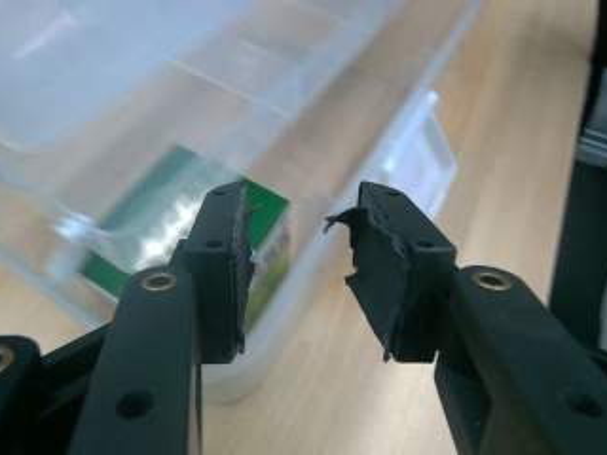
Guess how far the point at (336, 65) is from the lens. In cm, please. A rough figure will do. 39cm.
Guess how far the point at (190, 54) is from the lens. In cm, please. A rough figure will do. 39cm.
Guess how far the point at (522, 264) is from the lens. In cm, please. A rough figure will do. 29cm.
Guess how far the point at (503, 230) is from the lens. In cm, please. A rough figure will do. 30cm.
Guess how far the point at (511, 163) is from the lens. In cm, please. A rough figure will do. 34cm.
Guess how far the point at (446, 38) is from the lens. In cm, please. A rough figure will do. 42cm.
